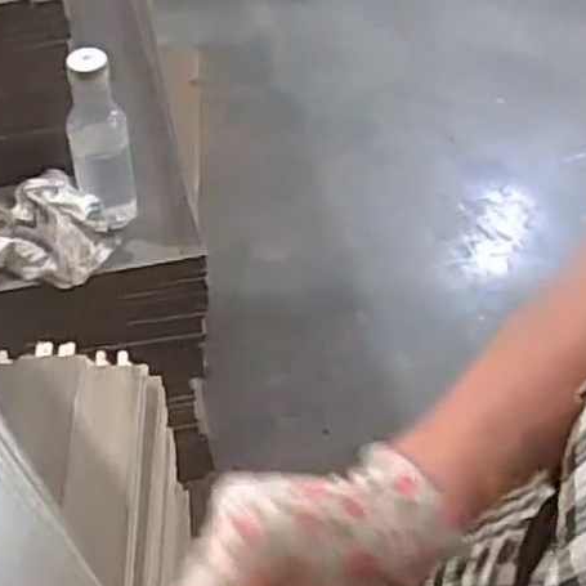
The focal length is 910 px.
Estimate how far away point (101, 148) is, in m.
0.95
